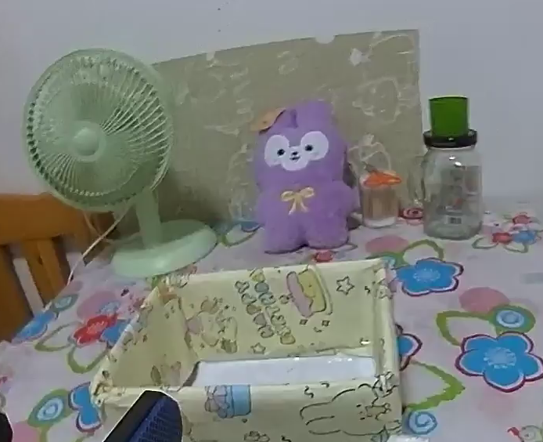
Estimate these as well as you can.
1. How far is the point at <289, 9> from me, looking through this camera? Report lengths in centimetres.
68.7 centimetres
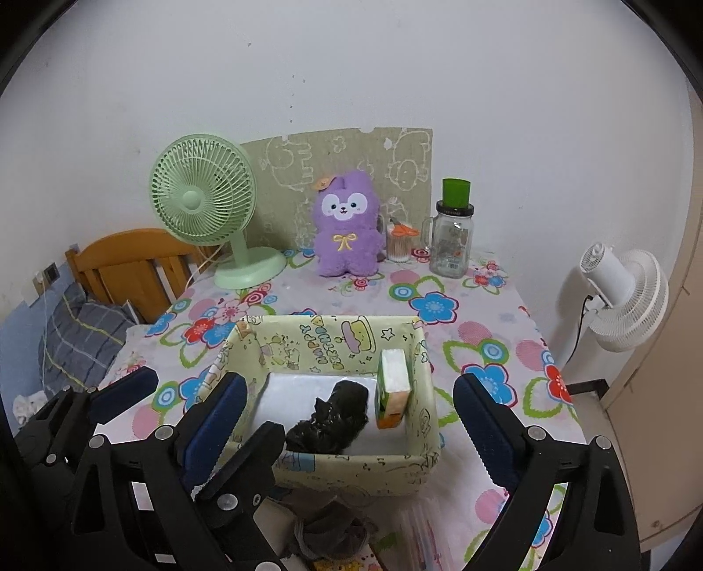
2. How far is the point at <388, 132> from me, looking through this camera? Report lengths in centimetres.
48.8 centimetres
